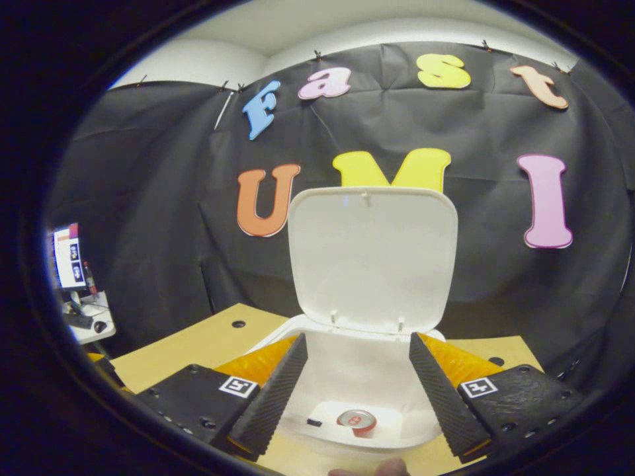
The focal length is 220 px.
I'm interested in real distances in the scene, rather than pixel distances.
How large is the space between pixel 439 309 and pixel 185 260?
3.761 ft

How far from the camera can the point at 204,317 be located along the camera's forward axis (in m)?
1.03

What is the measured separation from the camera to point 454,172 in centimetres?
46.3

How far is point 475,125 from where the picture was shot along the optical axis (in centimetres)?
40.5

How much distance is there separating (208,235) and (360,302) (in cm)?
97.7

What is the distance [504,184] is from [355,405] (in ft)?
2.29

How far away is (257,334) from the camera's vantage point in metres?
0.66

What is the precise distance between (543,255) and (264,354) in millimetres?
675

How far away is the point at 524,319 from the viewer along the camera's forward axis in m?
0.36

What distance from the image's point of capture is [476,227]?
0.44 meters

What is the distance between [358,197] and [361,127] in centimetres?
53.3

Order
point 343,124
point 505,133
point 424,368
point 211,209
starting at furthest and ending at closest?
point 211,209, point 343,124, point 505,133, point 424,368

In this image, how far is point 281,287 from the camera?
797mm

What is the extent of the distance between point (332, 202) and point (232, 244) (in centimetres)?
80.3

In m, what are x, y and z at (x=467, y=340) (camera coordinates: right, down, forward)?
(0.465, 0.385, 0.476)

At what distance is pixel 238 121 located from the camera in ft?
2.99

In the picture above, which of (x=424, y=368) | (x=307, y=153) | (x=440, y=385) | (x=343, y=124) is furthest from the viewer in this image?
(x=307, y=153)

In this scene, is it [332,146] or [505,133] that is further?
[332,146]

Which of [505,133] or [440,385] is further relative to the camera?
[505,133]

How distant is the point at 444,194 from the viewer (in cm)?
48.6

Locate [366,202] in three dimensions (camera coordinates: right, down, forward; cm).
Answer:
(5.0, -4.3, 21.5)

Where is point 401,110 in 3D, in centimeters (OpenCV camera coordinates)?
(23.8, -47.5, 52.2)

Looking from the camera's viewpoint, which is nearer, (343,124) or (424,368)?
(424,368)
